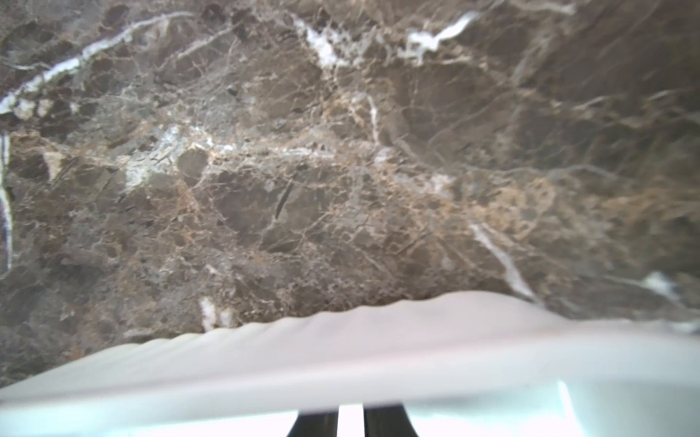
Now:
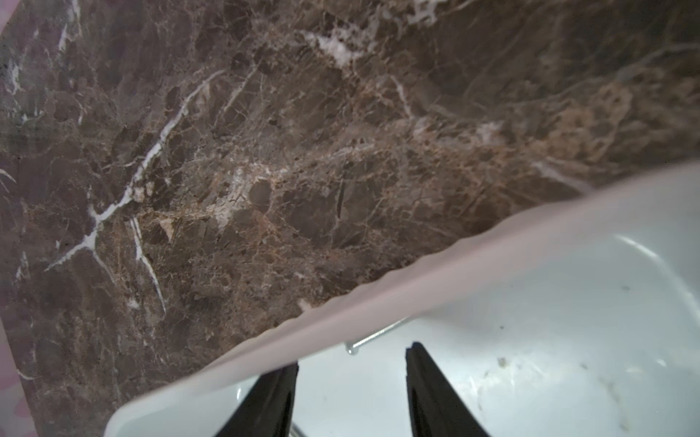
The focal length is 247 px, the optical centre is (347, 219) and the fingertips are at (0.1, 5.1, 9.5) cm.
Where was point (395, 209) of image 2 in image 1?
[337, 227]
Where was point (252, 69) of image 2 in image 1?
[226, 28]
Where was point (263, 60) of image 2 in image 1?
[241, 24]
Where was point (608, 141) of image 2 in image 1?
[531, 226]
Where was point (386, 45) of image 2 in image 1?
[371, 66]
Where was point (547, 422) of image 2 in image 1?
out of view
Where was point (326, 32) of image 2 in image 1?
[317, 27]
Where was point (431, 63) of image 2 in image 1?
[408, 100]
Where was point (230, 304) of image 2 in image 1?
[111, 281]
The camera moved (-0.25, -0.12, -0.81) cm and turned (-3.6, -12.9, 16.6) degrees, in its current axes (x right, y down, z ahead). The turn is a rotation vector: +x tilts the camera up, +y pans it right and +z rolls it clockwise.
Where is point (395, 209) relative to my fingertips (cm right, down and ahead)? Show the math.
Same point in image 1: (337, 227)
Lens distortion: small
Without the rotation = (337, 227) rotated by (3.6, 12.9, -16.6) degrees = (393, 206)
Shift in y = 206 - 209 = -3 px, too small to triangulate
Depth ≈ 11.3 cm
Right of the camera = (x - centre x) · depth / focal length = (395 - 347) · 11.3 / 247 = 2.2 cm
Down from the camera = (y - centre y) · depth / focal length = (209 - 219) · 11.3 / 247 = -0.5 cm
From the fingertips = (right, down, depth) - fingertips = (2.2, -0.5, 11.3) - (0.1, 5.1, 9.5) = (2.1, -5.6, 1.8) cm
Is that point where the fingertips would close? no
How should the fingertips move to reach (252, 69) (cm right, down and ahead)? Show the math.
Same point in image 1: (226, 28)
Lens distortion: small, but non-square pixels can throw off triangulation
Depth ≈ 13.2 cm
Right of the camera ≈ -5.1 cm
Down from the camera ≈ -7.5 cm
From the fingertips = (right, down, depth) - fingertips = (-5.1, -7.5, 13.2) - (0.1, 5.1, 9.5) = (-5.2, -12.6, 3.7) cm
Is that point where the fingertips would close? no
